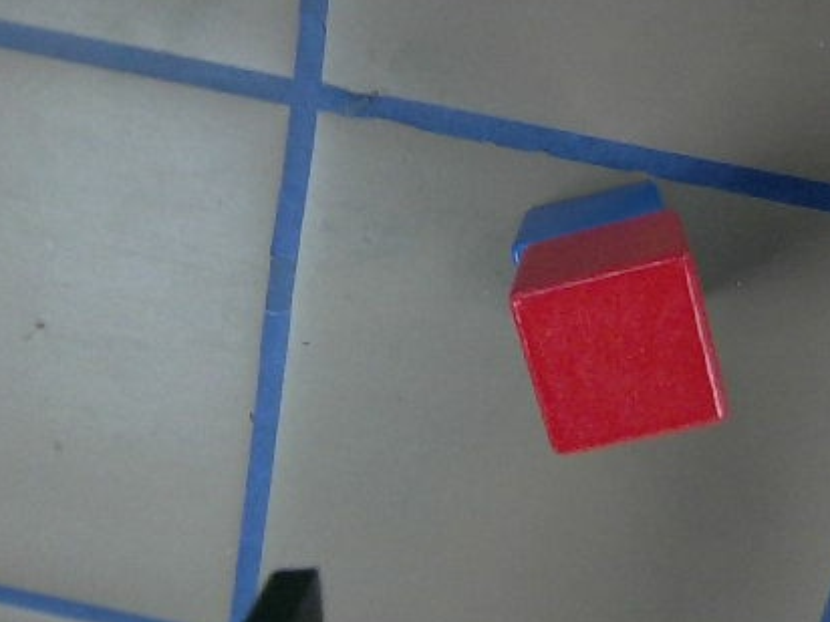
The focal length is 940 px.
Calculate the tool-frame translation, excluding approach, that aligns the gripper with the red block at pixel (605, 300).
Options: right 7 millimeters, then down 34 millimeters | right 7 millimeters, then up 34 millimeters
right 7 millimeters, then up 34 millimeters
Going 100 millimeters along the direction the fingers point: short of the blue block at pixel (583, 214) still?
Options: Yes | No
Yes
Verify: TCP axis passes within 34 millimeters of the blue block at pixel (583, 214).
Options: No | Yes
No
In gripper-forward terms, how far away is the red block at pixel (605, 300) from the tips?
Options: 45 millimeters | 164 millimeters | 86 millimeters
86 millimeters
